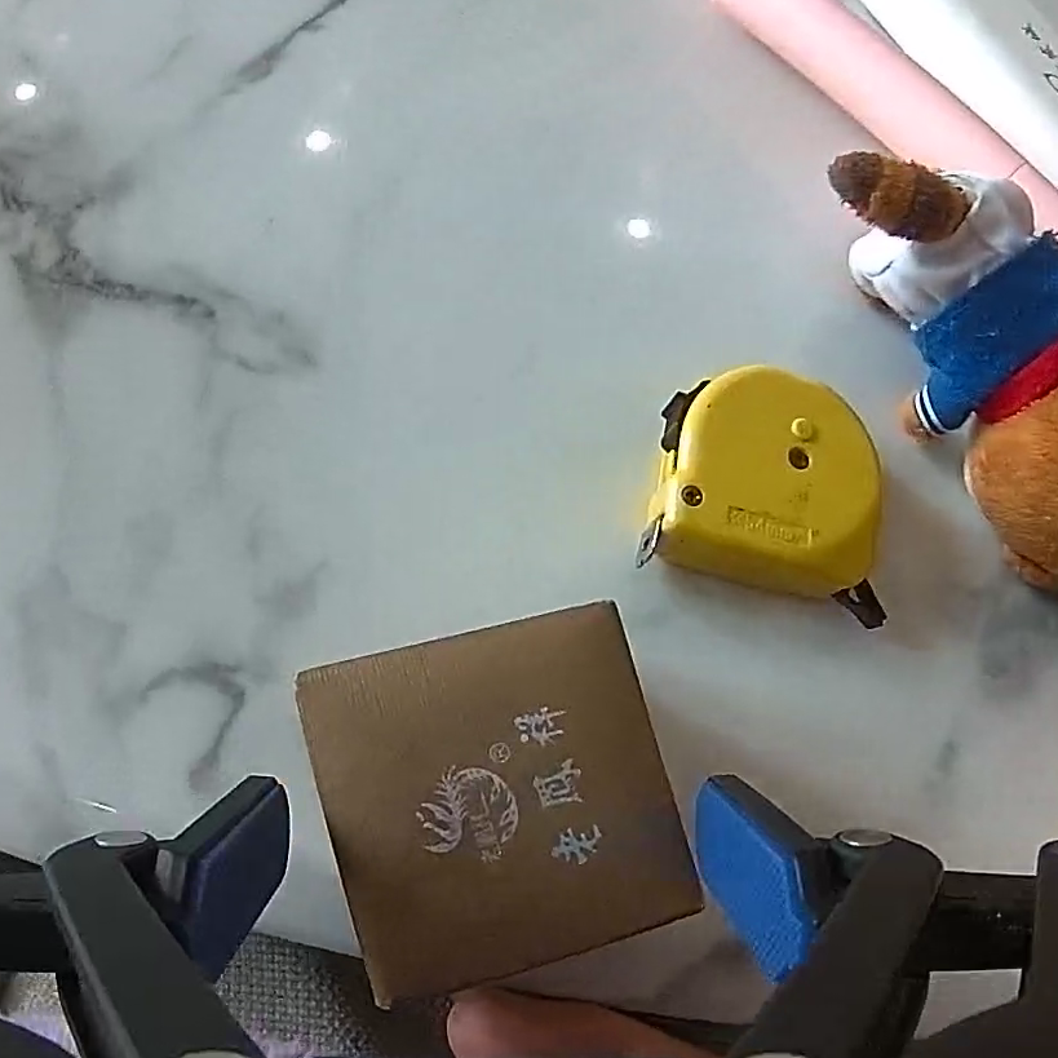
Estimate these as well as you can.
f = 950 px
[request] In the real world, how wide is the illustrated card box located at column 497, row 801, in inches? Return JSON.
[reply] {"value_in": 2.0}
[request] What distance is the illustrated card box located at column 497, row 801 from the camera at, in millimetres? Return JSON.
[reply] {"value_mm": 133}
